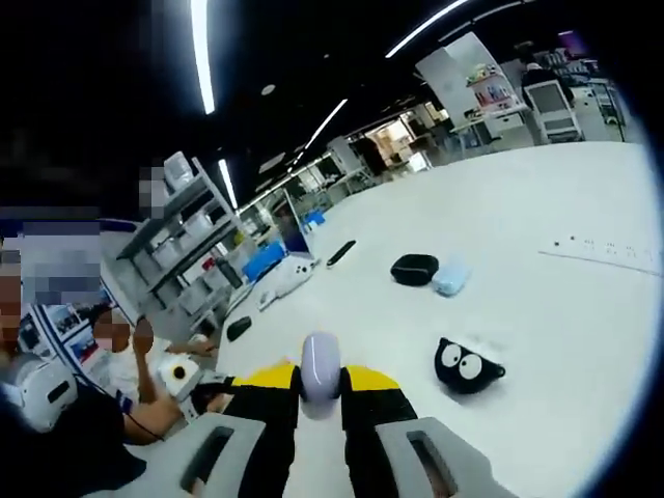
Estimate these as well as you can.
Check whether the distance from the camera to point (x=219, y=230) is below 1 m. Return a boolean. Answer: false
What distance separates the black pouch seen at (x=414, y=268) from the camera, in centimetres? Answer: I'd say 33.0 cm.
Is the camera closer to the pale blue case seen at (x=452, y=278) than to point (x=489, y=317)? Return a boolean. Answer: false
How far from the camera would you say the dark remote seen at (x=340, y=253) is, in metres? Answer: Estimated at 0.628 m.
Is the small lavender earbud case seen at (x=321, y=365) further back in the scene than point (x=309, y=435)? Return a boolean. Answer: false
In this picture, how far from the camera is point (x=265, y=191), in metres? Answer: Around 5.831 m.
